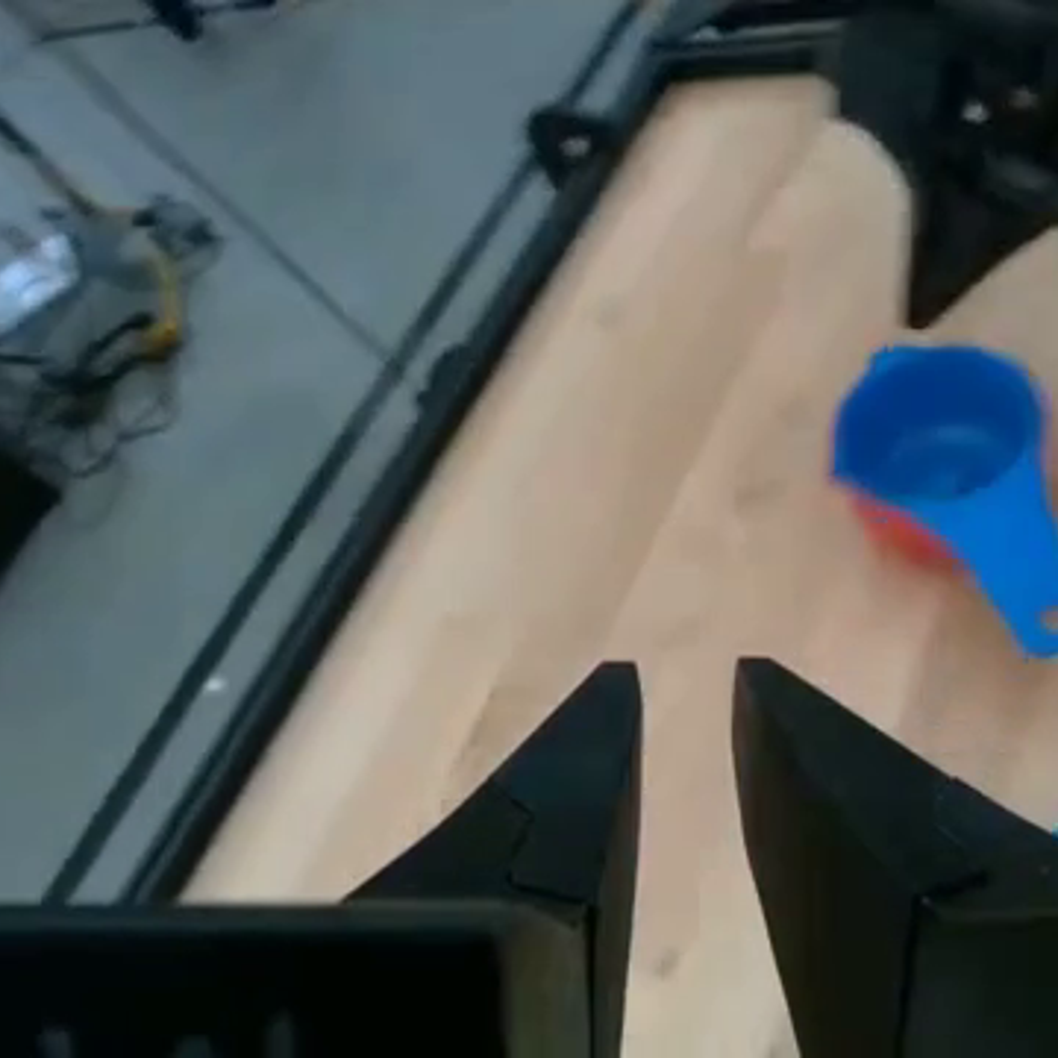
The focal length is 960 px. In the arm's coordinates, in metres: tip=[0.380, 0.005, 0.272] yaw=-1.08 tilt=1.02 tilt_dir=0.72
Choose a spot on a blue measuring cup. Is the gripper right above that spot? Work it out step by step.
Blue measuring cup: pixel (941, 409)
Where the gripper would land: (937, 1046)
Gap right in the picture ~ 0.048 m
Gap up in the picture ~ 0.191 m
Picture right, in the arm's axes = (cos(yaw), sin(yaw)) = (cos(-1.08), sin(-1.08)) = (0.471, -0.882)
Picture up, in the arm's axes = (-sin(yaw), cos(yaw)) = (0.882, 0.471)
Move = gap right * picture right + gap up * picture up = 0.048 * (0.471, -0.882) + 0.191 * (0.882, 0.471) = (0.191, 0.048) m
New position = tip + move = (0.380, 0.005) + (0.191, 0.048) = (0.571, 0.053) m
Distance to move = sqrt(0.191**2 + 0.048**2) = 0.197 m
Lined up (within 0.02 m)? 0.197 >= 0.02, so no
